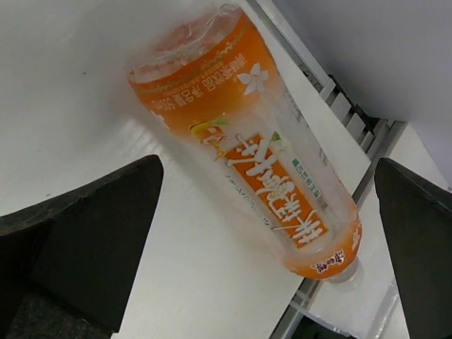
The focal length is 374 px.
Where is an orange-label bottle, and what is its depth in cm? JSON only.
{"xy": [224, 93], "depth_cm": 16.0}
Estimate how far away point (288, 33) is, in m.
0.28
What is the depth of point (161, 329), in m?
0.23
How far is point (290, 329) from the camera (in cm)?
30.1
